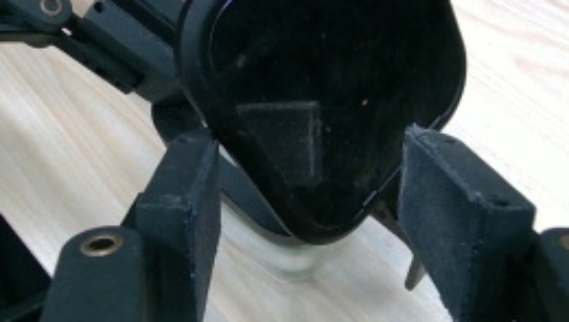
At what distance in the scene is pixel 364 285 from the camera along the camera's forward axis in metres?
0.211

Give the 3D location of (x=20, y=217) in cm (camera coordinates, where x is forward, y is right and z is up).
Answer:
(22.5, -12.6, -2.7)

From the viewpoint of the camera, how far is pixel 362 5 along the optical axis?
0.119 m

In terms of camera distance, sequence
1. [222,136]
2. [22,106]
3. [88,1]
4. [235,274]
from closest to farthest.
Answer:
[222,136], [235,274], [22,106], [88,1]

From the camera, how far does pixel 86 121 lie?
246 millimetres

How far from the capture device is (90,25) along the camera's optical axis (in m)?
0.121

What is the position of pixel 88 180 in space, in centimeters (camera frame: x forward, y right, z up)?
(23.2, -9.7, -1.0)

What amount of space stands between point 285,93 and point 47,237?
16.2cm

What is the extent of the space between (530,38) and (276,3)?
21.4cm

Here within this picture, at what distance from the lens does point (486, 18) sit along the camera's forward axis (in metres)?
0.269

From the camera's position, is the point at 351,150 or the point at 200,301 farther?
the point at 351,150

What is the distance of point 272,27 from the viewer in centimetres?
10.9

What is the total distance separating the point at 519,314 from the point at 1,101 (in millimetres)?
265

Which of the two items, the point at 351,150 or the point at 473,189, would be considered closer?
the point at 473,189

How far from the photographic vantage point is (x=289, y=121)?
118 mm

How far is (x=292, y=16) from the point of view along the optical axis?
0.364 feet

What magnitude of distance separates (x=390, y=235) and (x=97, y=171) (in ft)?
0.474

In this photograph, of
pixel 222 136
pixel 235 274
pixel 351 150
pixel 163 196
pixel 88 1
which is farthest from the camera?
pixel 88 1

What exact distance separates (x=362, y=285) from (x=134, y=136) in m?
0.132

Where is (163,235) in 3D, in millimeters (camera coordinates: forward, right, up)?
(69, -18, -11)

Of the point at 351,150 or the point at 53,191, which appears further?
the point at 53,191

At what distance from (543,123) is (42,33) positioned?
9.02 inches

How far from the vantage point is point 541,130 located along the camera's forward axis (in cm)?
24.0
